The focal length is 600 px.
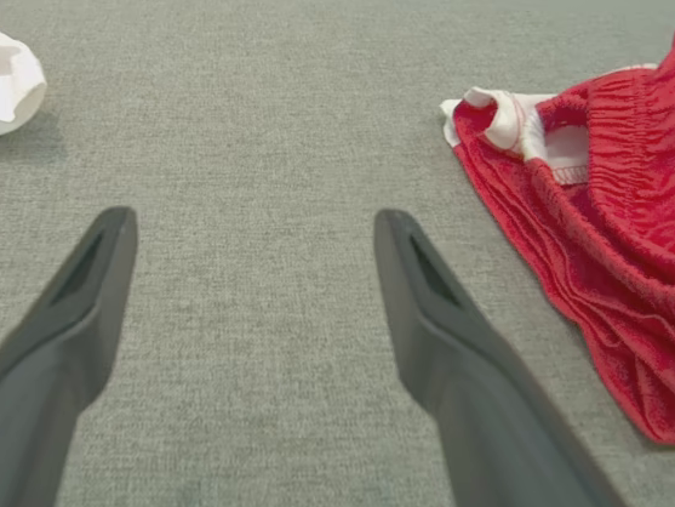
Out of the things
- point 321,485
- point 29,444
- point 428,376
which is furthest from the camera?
point 321,485

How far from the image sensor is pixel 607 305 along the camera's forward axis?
197mm

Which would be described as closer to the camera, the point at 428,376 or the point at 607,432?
the point at 428,376

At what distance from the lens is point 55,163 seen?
0.225m

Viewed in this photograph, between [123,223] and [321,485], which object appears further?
[321,485]

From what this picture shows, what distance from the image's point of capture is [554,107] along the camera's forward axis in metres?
0.229

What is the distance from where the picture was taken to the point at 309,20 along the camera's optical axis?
34.4 centimetres

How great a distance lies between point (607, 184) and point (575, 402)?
0.240 feet

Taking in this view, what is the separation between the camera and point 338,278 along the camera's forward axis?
20.5cm

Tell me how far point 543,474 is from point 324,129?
21.0cm

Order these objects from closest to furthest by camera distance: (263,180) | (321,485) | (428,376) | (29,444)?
(29,444)
(428,376)
(321,485)
(263,180)

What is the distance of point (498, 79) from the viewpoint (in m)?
0.307

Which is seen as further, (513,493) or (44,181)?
(44,181)

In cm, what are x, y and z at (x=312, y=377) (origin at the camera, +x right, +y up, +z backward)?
(-0.8, -3.7, -18.1)

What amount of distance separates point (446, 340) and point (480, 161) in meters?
0.176

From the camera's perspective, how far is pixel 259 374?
17.9cm

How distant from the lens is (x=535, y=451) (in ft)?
0.227

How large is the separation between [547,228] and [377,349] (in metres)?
0.078

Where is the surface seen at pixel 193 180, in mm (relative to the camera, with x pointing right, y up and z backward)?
(-57, 29, -228)

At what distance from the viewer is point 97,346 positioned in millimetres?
79

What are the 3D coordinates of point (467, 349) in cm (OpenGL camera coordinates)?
(1.6, -1.2, -7.9)

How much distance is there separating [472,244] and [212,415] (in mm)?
111

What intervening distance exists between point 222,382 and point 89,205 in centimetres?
8.9
